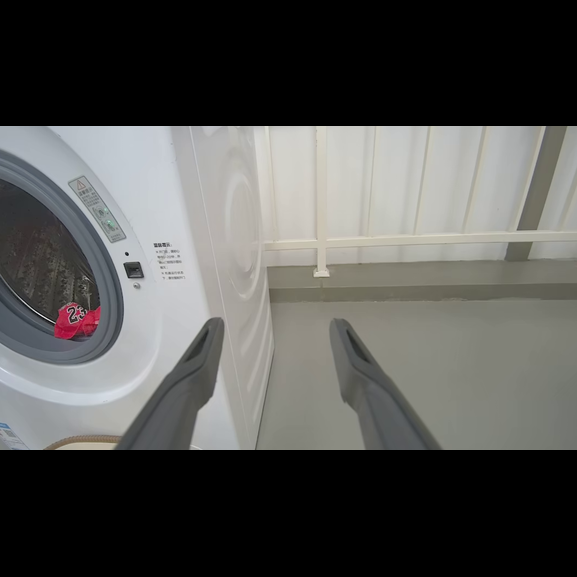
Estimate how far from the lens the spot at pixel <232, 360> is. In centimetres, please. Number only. 44.6
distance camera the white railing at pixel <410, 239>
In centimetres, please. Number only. 129.0
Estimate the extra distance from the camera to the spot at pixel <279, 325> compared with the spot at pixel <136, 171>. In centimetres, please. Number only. 83.7
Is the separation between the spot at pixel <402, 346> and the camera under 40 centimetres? No.
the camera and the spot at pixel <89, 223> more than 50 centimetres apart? No.
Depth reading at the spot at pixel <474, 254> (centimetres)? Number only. 141.1
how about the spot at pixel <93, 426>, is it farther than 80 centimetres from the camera No.
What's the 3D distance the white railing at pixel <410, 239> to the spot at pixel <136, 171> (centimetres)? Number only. 124.5
